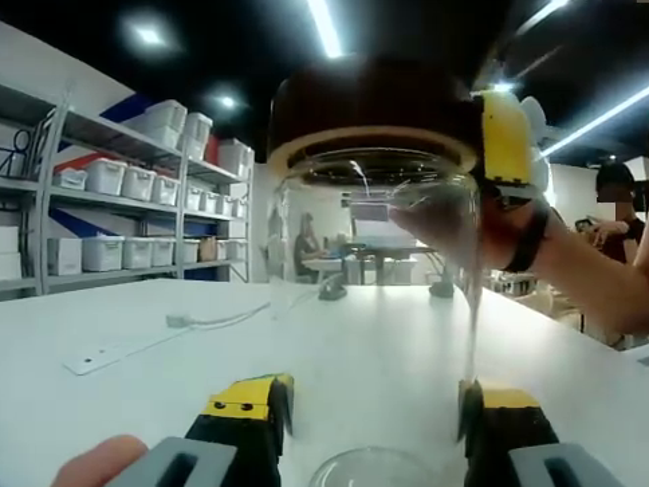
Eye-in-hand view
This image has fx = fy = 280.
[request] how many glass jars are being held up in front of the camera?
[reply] There is one glass jar.
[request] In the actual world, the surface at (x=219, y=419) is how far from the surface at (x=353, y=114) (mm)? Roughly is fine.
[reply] 104
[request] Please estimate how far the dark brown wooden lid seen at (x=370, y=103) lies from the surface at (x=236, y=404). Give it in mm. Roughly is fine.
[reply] 107
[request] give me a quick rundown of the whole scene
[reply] A clear jar with a dark brown lid is held over a white table, with black and yellow gripper fingers below it. A white strip with a cable lies on the table to the left. Behind it are metal shelves full of white bins, and a few people are in the room.
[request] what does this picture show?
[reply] A wide-angle view from a gripper of a clear, brown-lidded jar above a white table in a workspace lined with storage shelves.
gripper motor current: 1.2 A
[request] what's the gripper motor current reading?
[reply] The gripper motor current is 1.2 A.
